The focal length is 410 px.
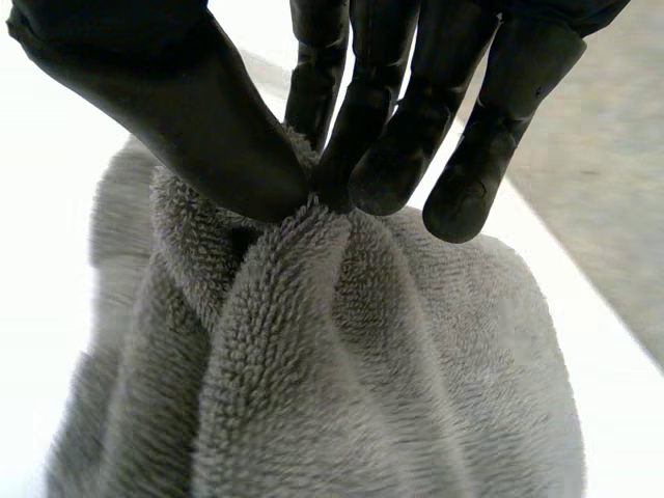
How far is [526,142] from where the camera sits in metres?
0.710

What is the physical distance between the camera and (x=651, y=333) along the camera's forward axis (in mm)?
528

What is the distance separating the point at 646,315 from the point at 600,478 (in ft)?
1.087

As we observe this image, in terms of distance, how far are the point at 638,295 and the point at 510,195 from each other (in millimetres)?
228

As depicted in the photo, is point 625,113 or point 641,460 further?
point 625,113

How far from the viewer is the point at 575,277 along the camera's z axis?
573 millimetres

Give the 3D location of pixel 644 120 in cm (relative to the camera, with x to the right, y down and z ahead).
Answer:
(44.5, -17.6, 56.9)

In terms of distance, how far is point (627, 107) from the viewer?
590 mm

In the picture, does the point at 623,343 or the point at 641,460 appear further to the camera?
the point at 623,343

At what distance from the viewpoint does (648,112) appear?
0.567 m

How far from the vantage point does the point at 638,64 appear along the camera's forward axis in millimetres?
587

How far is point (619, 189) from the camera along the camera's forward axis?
0.582 meters

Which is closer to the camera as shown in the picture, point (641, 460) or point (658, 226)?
point (641, 460)

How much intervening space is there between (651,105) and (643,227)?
17.4 cm

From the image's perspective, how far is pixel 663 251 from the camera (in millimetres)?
531

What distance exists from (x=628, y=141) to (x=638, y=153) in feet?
0.078

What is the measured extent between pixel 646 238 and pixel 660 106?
18.4cm

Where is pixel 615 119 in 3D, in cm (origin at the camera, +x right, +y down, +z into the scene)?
(42.5, -18.6, 59.9)

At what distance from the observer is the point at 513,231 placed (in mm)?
559

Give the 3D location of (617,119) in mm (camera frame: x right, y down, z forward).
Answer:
(428, -186, 598)

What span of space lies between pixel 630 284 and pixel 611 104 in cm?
27.2
